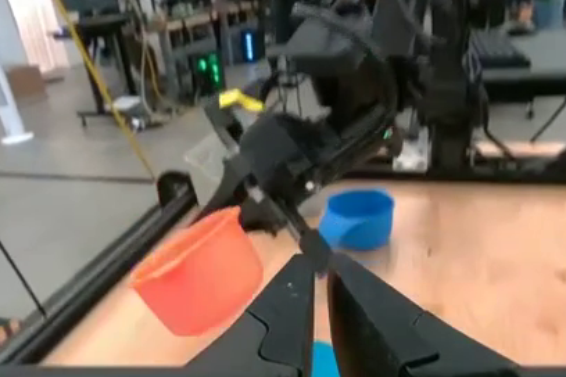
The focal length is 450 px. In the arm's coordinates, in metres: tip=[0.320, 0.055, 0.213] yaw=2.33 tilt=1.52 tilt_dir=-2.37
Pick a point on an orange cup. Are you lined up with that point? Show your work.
Orange cup: at (196, 277)
Where the gripper would land if lowered straight down: below the picture
Gap right in the picture ≈ -0.072 m
Gap up in the picture ≈ 0.148 m
Picture right, in the arm's axes = (cos(yaw), sin(yaw)) = (cos(2.33), sin(2.33)) = (-0.688, 0.725)
Picture up, in the arm's axes = (-sin(yaw), cos(yaw)) = (-0.725, -0.688)
Move = gap right · picture right + gap up · picture up = -0.072 · (-0.688, 0.725) + 0.148 · (-0.725, -0.688) = (-0.058, -0.154) m
New position = tip + move = (0.320, 0.055) + (-0.058, -0.154) = (0.262, -0.099) m
Length of the move = √((-0.058)² + (-0.154)²) = 0.165 m
Lined up (within 0.02 m)? 0.165 ≥ 0.02, so no
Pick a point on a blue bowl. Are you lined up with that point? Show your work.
Blue bowl: at (355, 221)
Where the gripper would land if lowered straight down: below the picture
Gap right in the picture ≈ 0.057 m
Gap up in the picture ≈ 0.351 m
Picture right, in the arm's axes = (cos(yaw), sin(yaw)) = (cos(2.33), sin(2.33)) = (-0.688, 0.725)
Picture up, in the arm's axes = (-sin(yaw), cos(yaw)) = (-0.725, -0.688)
Move = gap right · picture right + gap up · picture up = 0.057 · (-0.688, 0.725) + 0.351 · (-0.725, -0.688) = (-0.294, -0.200) m
New position = tip + move = (0.320, 0.055) + (-0.294, -0.200) = (0.026, -0.145) m
Length of the move = √((-0.294)² + (-0.200)²) = 0.356 m
Lined up (within 0.02 m)? 0.356 ≥ 0.02, so no
